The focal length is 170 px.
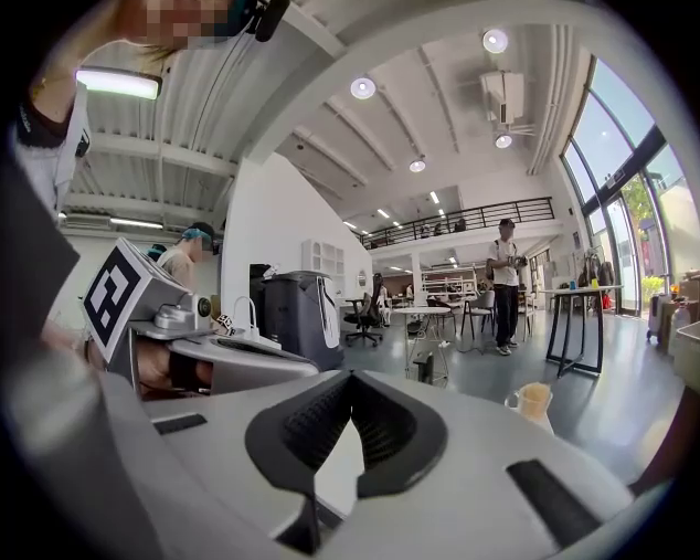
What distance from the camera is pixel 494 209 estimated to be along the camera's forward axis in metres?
4.445

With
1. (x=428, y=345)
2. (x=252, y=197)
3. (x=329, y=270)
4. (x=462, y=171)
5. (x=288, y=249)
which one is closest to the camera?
(x=252, y=197)

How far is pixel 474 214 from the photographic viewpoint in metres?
4.773

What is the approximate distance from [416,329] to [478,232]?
4226 millimetres

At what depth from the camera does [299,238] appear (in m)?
3.084

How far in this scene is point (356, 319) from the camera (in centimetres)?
255.1

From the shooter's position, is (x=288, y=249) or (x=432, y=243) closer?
(x=288, y=249)

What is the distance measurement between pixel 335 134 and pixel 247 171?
484.6cm

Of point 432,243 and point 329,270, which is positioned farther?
point 432,243

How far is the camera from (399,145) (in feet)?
16.412

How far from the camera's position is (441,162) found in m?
5.273

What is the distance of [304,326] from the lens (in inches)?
57.42

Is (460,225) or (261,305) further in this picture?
(460,225)

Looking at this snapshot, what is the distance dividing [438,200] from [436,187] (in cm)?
134.9

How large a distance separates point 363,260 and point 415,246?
251.0cm

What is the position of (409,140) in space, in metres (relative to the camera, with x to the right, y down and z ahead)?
(2.073, -4.961, 4.755)

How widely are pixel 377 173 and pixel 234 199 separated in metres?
6.892

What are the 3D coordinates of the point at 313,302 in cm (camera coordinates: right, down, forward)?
(-35.6, 21.2, 157.5)

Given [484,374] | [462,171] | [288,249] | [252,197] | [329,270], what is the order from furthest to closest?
[462,171], [329,270], [288,249], [252,197], [484,374]

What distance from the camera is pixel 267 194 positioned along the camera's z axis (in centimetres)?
251.4

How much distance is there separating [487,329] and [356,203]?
23.806 feet

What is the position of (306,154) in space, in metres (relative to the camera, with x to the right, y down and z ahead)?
(-1.617, -4.653, 5.243)

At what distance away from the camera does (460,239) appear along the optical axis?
16.428 ft
